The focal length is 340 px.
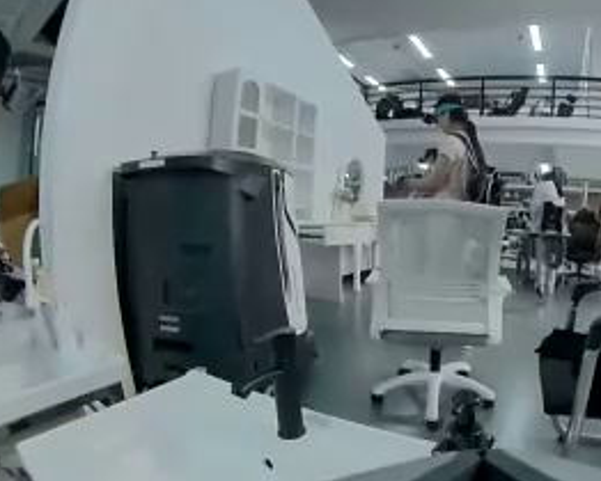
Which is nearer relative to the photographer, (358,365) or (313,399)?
(313,399)

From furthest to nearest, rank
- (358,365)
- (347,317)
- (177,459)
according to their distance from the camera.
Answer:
(347,317) → (358,365) → (177,459)

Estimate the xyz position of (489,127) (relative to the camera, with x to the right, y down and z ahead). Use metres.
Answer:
(2.803, -1.903, 4.813)

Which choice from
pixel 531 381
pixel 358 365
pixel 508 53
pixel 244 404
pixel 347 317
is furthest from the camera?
pixel 508 53

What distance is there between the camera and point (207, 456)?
52.0 centimetres

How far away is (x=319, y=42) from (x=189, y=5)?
5.150 ft

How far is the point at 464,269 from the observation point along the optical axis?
110.0 cm

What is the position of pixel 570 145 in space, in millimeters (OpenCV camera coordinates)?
(3857, -1607, 4067)

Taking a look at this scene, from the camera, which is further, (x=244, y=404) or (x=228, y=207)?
(x=228, y=207)

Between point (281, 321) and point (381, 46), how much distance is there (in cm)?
721.3

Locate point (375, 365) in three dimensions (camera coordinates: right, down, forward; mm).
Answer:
(355, 657, 1751)

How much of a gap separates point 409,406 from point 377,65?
25.126ft

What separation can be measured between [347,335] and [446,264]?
4.177ft

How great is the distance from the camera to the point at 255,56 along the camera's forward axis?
292.6 centimetres

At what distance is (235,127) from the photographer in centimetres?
268.9

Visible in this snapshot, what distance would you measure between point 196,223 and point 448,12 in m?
6.001

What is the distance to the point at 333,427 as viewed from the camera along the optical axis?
0.534 m

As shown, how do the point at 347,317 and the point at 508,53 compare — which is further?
the point at 508,53

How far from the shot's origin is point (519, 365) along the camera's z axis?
4.922ft

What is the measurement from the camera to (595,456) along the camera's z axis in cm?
73.2

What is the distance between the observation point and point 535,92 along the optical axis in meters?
4.759

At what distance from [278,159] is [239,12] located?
47.77 inches

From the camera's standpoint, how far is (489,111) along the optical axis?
513.1cm
